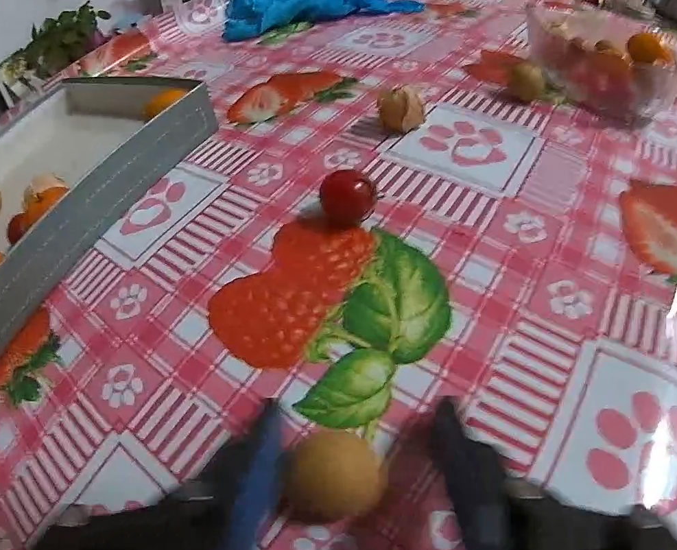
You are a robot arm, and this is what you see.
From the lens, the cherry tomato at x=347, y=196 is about 0.171 metres away.
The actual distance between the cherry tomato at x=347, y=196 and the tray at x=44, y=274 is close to 0.155 metres.
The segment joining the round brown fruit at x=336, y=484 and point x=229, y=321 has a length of 0.080 metres.
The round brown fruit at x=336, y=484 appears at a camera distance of 0.100 metres.
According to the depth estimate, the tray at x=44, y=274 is 0.176 metres from the camera.
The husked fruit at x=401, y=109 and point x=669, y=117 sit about 0.222 metres from each other.
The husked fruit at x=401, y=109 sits 0.211 metres from the camera.
